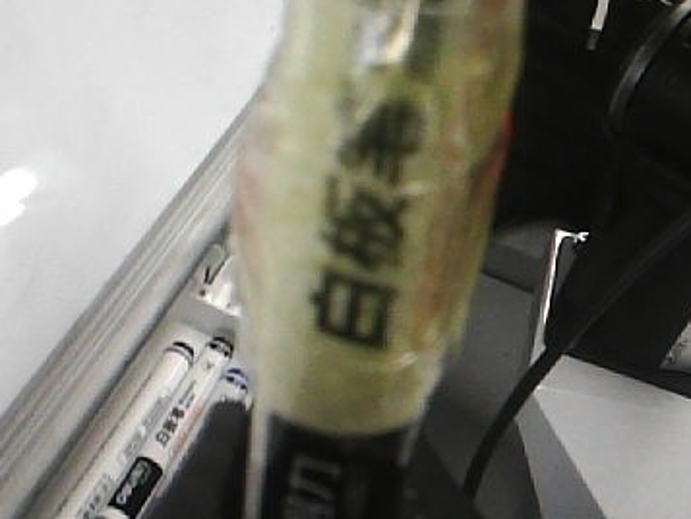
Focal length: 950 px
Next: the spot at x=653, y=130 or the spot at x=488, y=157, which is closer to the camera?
the spot at x=488, y=157
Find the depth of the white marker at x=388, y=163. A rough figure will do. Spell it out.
seven centimetres
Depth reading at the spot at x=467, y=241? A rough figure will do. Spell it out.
eight centimetres
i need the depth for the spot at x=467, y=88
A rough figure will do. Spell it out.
seven centimetres
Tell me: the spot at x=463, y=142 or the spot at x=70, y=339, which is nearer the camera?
the spot at x=463, y=142
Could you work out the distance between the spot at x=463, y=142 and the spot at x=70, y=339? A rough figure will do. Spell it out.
twenty-one centimetres
